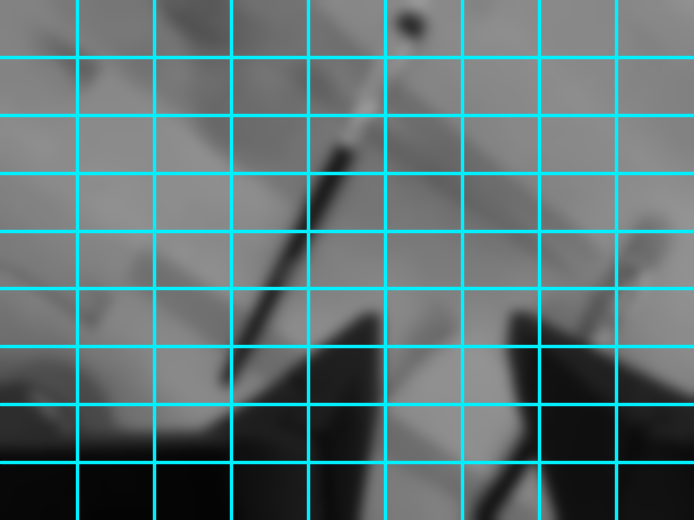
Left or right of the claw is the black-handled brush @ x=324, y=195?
left
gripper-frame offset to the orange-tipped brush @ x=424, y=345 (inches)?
0.2 in left, 1.6 in down, 2.5 in forward
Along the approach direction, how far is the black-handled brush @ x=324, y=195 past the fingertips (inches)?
2.7 in
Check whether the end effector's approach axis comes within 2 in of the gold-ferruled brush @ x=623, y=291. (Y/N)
N
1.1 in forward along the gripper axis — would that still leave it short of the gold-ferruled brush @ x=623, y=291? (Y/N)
Y
